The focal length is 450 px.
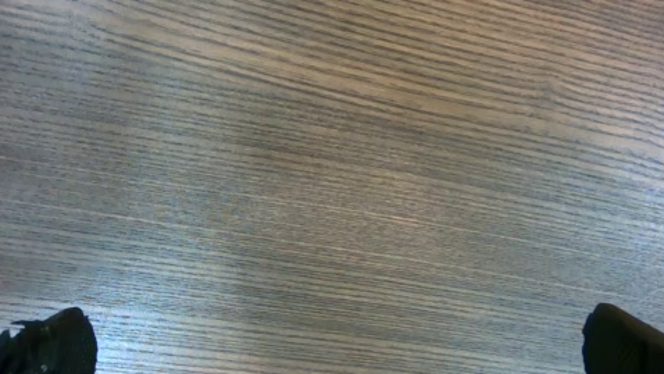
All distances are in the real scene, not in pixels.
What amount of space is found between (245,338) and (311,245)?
0.146 ft

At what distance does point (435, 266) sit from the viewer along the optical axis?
0.563 ft

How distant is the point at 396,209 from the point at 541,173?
56 millimetres

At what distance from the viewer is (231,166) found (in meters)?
0.161

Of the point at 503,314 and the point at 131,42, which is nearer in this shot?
the point at 131,42

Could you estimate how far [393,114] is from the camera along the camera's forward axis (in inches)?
6.28

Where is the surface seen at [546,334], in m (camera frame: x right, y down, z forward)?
(0.087, 0.060, 0.180)

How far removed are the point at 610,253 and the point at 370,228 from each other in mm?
97

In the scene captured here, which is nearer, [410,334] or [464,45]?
[464,45]

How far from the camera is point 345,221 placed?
0.546 feet

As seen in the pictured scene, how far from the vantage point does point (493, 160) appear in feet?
0.539

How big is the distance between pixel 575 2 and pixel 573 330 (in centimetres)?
12.7

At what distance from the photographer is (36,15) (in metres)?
0.148

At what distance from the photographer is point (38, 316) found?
0.553ft

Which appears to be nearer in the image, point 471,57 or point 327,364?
point 471,57

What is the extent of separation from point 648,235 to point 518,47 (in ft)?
0.303

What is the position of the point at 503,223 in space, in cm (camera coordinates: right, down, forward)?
(6.5, 1.4, 16.9)

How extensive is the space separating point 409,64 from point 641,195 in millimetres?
105

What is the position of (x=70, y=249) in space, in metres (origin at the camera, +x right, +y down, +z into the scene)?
(-0.093, 0.022, 0.164)

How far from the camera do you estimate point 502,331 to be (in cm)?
17.9

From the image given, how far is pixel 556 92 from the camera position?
0.160m
